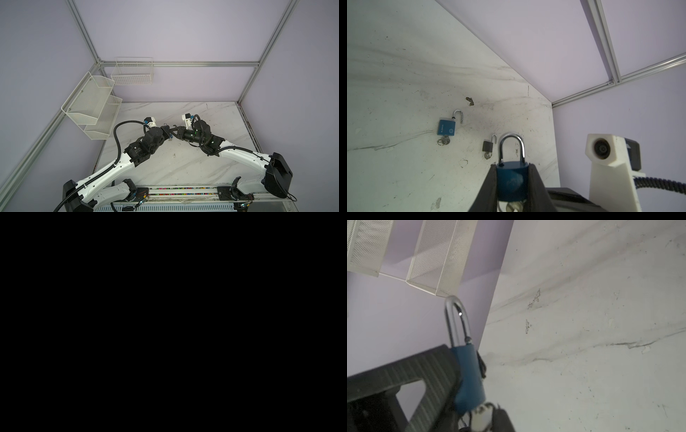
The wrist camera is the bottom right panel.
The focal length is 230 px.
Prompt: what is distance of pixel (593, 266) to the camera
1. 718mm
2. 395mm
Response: 2

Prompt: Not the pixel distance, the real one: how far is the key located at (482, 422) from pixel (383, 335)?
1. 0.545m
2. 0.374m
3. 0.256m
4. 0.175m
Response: 1

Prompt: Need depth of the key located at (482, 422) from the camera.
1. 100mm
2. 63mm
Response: 1

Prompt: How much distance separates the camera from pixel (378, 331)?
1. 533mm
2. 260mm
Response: 1

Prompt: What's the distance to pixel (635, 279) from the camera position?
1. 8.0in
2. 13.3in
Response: 2

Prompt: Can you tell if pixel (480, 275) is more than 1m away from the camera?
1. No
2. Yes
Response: 1

